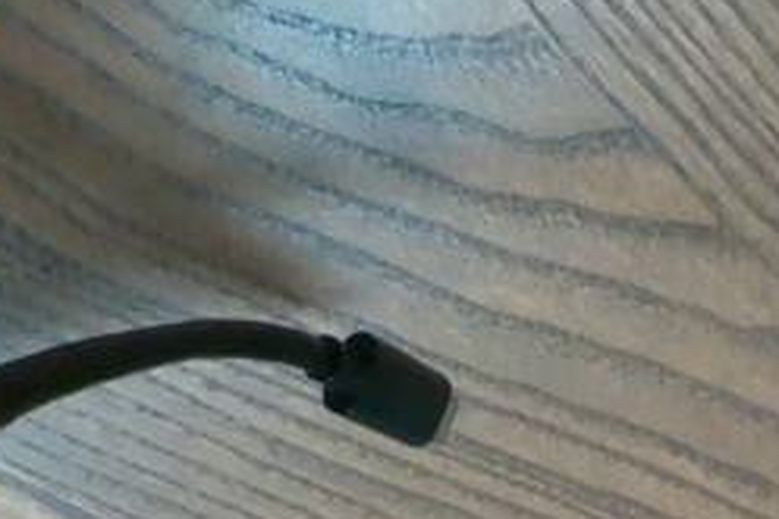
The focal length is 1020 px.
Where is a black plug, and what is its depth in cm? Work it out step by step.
Pixel: (387, 391)
Opposite edges: (374, 430), (408, 356)
Size in pixels = √((408 − 374)² + (430 − 356)²) = 81 px
True size ≈ 1.7 cm
Depth = focal length × true size / size in pixels = 1020 × 1.7 / 81 = 21.4 cm
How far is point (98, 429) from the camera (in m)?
0.187
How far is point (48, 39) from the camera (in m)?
0.158
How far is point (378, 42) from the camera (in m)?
0.175
